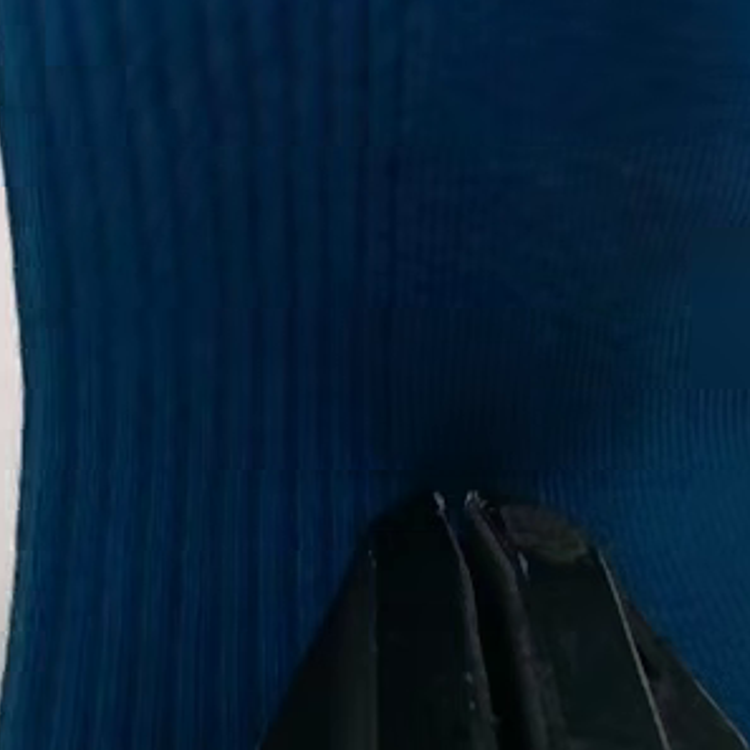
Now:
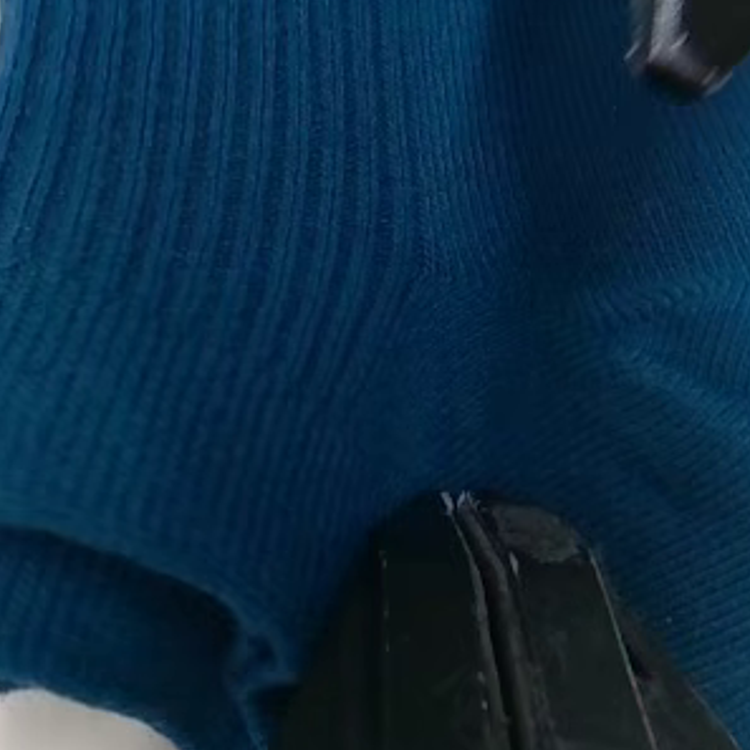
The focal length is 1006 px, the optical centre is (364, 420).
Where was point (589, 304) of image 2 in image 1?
moved
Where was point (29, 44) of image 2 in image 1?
moved
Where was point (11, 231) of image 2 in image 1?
moved
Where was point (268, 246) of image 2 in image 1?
moved
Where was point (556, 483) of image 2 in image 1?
moved
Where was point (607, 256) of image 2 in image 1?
moved
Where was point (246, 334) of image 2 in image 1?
moved
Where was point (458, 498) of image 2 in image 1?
on the gripper
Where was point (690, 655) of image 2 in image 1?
on the gripper
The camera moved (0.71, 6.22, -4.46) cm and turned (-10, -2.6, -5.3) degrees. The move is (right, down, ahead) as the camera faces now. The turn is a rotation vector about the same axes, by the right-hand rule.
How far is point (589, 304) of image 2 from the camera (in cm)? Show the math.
In image 1: it moved, so can't triangulate
Estimated depth ≈ 9.8 cm
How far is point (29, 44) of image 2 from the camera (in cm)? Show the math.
In image 1: it moved, so can't triangulate
Estimated depth ≈ 8.4 cm
